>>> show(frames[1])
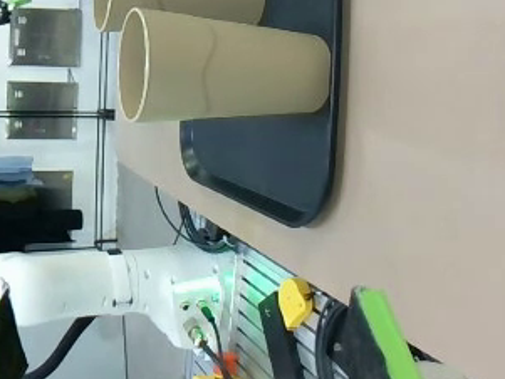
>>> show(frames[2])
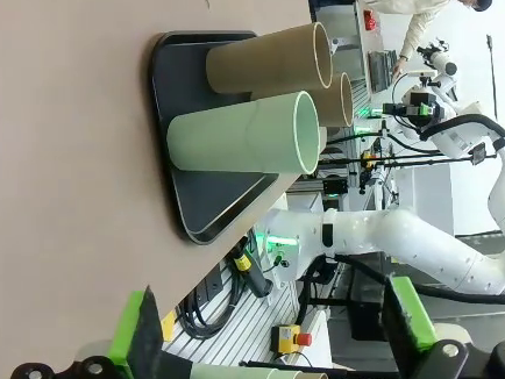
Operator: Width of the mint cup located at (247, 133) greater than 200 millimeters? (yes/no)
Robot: No.
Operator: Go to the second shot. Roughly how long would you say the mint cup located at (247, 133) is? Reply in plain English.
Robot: 173 millimeters end to end.
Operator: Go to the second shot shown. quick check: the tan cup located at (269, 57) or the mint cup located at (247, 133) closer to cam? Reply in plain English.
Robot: The mint cup, by the look of it.
